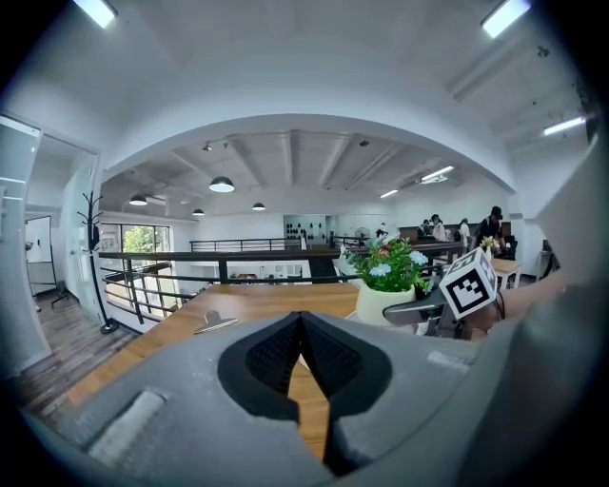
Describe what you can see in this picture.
A gripper faces a wooden table with a potted flowering plant on it, next to another device bearing a black-and-white marker, in a bright open room with dark railings, hanging lamps and people in the background.

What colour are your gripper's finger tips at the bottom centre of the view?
The finger tips are black.

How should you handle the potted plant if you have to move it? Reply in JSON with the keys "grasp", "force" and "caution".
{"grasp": "hold the pot rather than the leaves or blooms", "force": "gentle but firm", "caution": "keep it upright and move slowly so it does not tip"}

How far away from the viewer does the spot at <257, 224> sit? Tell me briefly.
Estimated at 7.10 m.

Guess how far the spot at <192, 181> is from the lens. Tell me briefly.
That's 4.67 m.

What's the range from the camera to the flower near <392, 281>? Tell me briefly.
About 0.25 m from the camera.

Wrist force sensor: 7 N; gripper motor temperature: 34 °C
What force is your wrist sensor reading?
My wrist force sensor reads 7 N.

